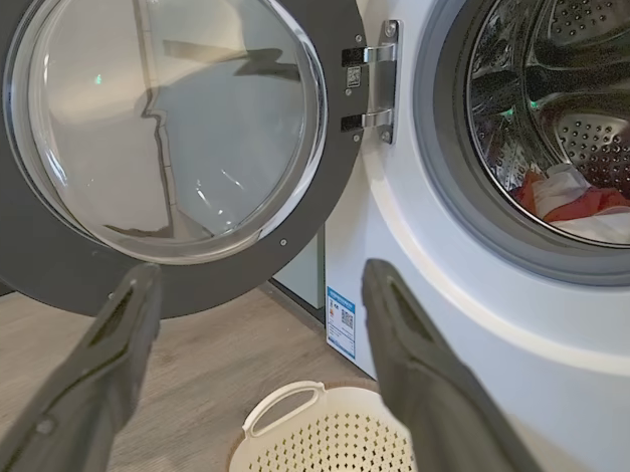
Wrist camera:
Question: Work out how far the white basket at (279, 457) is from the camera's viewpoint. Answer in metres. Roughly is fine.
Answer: 0.59m

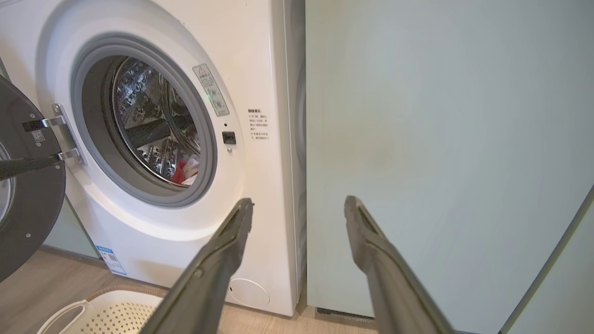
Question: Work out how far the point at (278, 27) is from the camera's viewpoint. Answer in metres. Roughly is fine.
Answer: 0.29m

